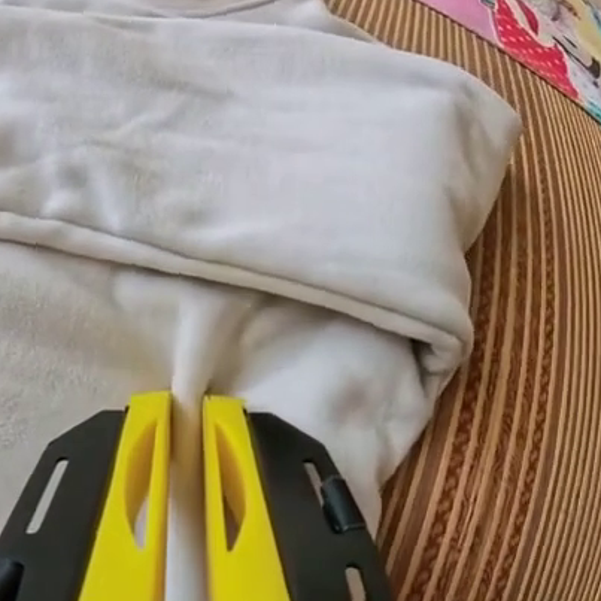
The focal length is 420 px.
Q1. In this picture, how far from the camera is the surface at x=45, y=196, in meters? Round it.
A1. roughly 0.13 m

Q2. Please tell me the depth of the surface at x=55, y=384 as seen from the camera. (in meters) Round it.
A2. roughly 0.11 m

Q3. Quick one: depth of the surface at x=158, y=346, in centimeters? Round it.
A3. roughly 13 cm

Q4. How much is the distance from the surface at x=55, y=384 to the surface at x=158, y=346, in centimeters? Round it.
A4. roughly 4 cm

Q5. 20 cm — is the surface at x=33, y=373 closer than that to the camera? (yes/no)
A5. yes

